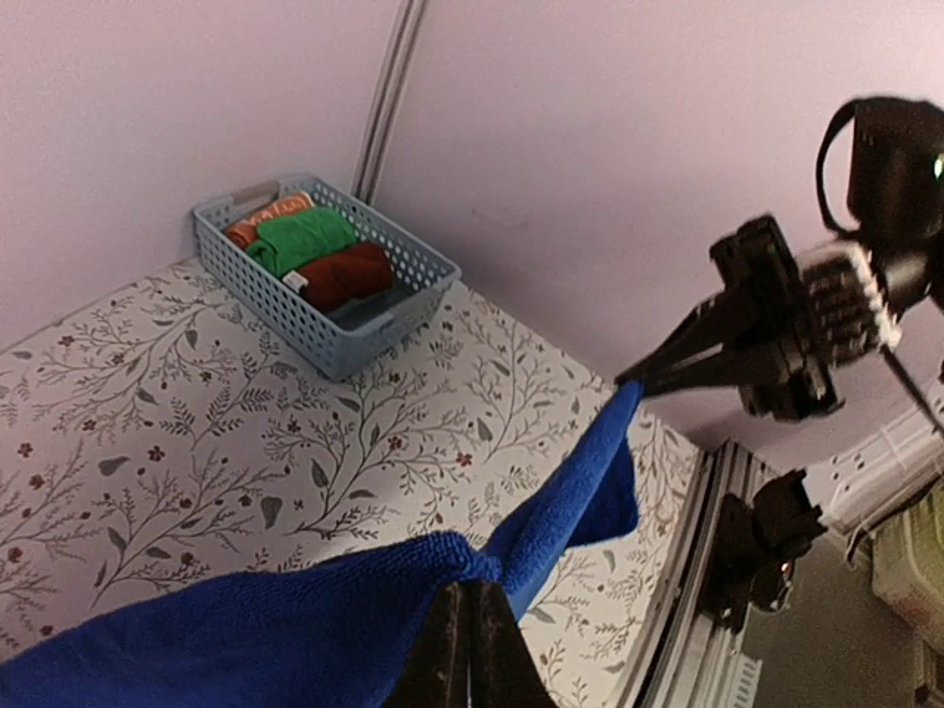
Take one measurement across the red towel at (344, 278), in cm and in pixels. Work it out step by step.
Real size ~ 6.0 cm
Edges: (335, 254), (353, 299)
Size in the image = sqrt((353 - 335)**2 + (299 - 254)**2) = 48 px
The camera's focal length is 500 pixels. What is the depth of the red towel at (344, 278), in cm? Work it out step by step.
Distance = focal length * real size / size in the image = 500 * 6.0 / 48 = 62.5 cm
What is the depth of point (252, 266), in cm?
52.0
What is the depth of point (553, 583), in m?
0.452
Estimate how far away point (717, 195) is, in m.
0.558
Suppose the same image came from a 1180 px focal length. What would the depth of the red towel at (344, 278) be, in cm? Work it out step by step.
Distance = focal length * real size / size in the image = 1180 * 6.0 / 48 = 147.5 cm
